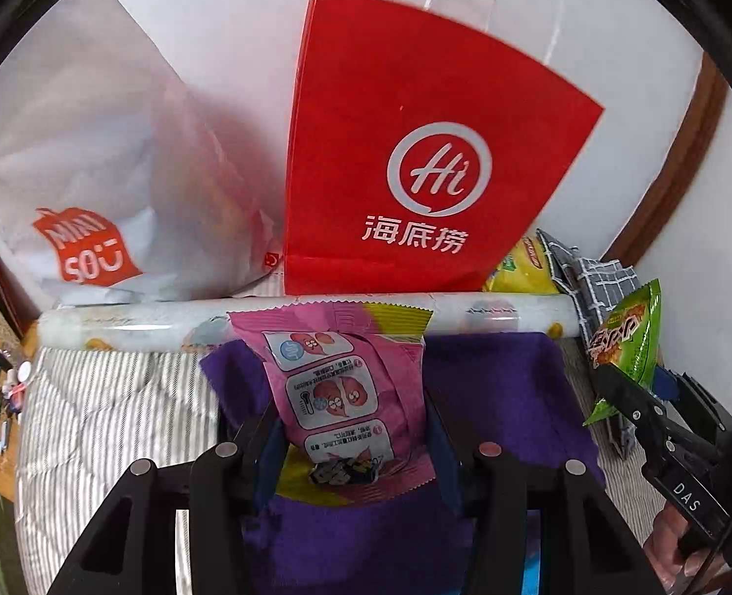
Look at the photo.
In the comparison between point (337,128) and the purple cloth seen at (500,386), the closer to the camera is point (337,128).
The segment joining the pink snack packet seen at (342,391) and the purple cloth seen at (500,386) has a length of 24.2 cm.
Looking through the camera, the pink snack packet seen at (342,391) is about 9.2 cm away.
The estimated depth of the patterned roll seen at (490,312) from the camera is 28.8 cm.
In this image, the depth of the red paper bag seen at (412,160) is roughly 20.4 cm.
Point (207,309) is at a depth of 21.6 cm.
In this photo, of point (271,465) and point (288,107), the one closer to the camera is point (271,465).
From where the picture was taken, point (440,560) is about 16.1 cm away.
